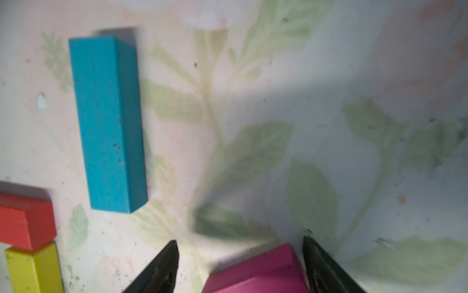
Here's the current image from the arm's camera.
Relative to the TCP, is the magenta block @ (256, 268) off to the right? yes
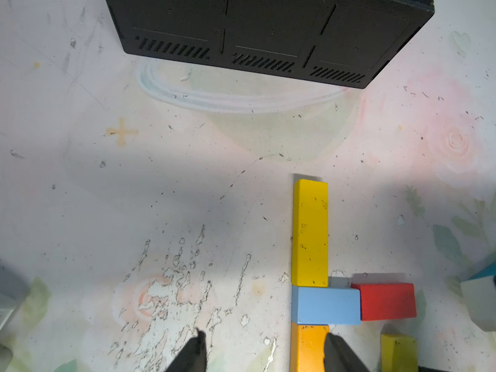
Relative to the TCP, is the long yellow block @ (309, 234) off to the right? yes
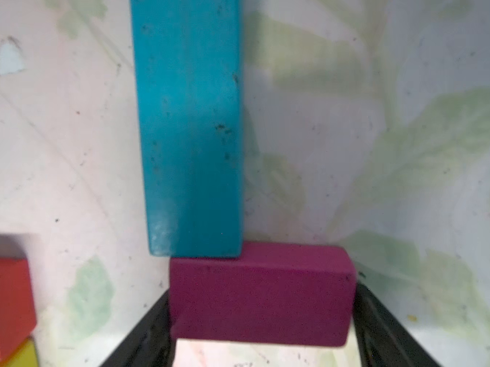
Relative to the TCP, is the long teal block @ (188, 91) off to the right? no
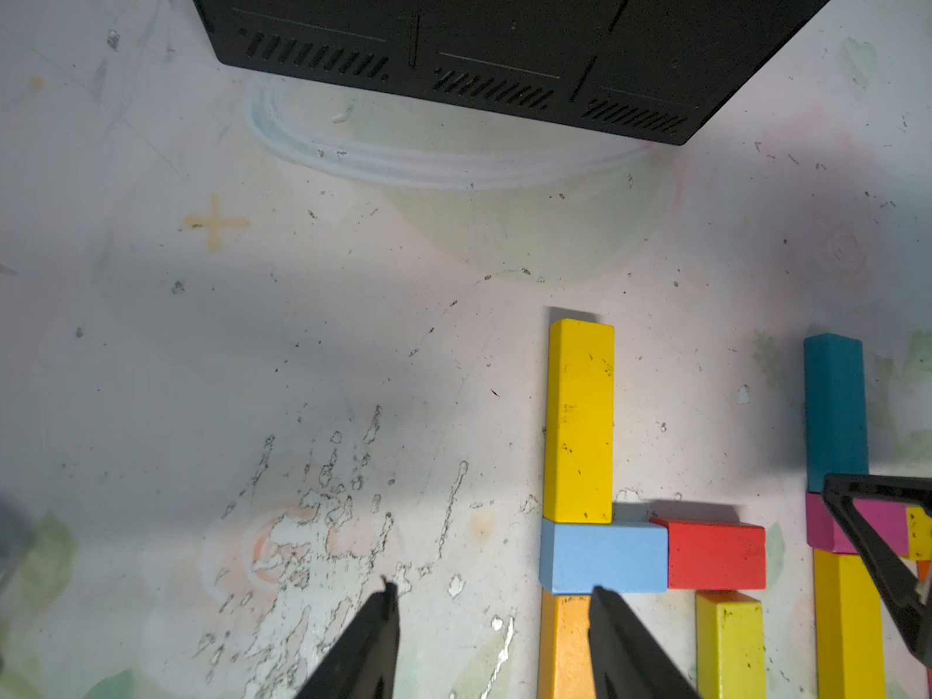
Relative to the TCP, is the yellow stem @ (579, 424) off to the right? yes
